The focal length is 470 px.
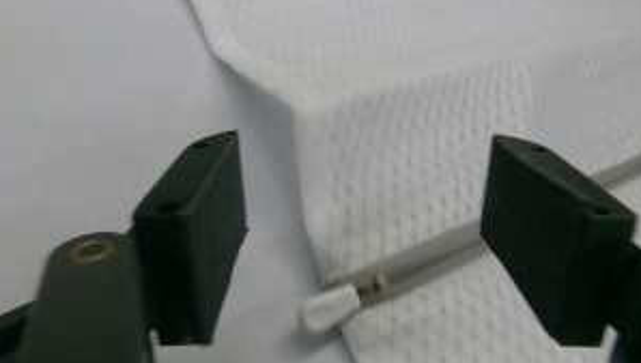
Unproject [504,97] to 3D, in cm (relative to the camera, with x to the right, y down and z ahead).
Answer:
(9.4, -4.3, 23.6)

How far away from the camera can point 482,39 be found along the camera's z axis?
25.9cm

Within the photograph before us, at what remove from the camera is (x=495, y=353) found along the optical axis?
0.16 m

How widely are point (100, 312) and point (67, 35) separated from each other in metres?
0.17

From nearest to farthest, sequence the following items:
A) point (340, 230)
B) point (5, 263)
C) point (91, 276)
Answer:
point (91, 276) < point (5, 263) < point (340, 230)

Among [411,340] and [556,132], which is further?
[556,132]

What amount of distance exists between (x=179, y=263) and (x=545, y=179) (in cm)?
6.9

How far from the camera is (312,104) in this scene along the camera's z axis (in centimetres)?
20.2

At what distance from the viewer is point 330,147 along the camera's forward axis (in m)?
0.19

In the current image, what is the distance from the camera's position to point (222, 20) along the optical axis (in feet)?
0.71

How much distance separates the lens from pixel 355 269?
0.16 m

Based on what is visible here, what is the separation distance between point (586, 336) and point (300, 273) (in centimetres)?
9.4

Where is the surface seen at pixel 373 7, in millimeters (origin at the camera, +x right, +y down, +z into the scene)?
(29, -94, 251)

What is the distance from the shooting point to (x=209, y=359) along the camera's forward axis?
0.461ft

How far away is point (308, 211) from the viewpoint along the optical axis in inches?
6.78

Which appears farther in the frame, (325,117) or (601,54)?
(601,54)

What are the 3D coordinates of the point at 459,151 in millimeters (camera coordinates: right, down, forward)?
(62, -14, 208)

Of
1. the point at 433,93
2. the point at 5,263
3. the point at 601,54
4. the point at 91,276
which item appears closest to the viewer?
the point at 91,276

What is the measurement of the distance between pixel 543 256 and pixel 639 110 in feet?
0.75

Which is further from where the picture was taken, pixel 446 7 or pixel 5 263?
pixel 446 7

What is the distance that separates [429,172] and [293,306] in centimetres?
8.3

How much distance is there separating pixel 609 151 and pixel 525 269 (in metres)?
0.18

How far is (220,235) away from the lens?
9.0 centimetres
